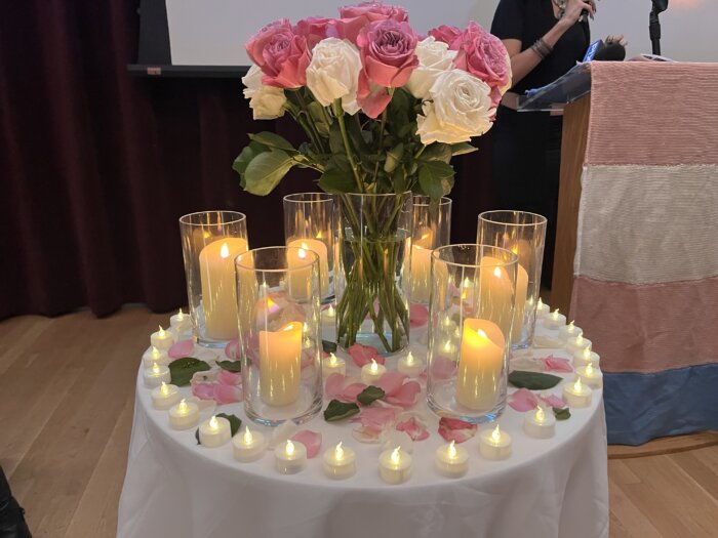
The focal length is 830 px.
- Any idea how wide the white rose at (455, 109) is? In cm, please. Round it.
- approximately 10 centimetres
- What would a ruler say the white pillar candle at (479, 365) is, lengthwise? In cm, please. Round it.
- approximately 11 centimetres
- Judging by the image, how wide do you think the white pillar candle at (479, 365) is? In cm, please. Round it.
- approximately 5 centimetres
